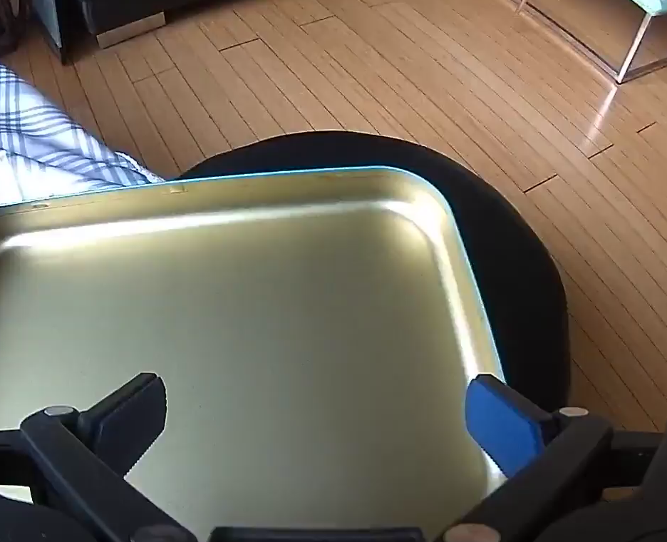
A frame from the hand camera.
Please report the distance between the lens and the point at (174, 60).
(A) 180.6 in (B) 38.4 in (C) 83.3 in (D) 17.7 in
B
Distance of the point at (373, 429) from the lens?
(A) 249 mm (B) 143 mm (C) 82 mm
A
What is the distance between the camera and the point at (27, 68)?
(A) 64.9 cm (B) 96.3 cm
B
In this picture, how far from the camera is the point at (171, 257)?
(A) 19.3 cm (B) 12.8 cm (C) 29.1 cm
C
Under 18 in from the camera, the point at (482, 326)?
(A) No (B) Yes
B
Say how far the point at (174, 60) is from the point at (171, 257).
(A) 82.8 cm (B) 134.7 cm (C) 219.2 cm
A
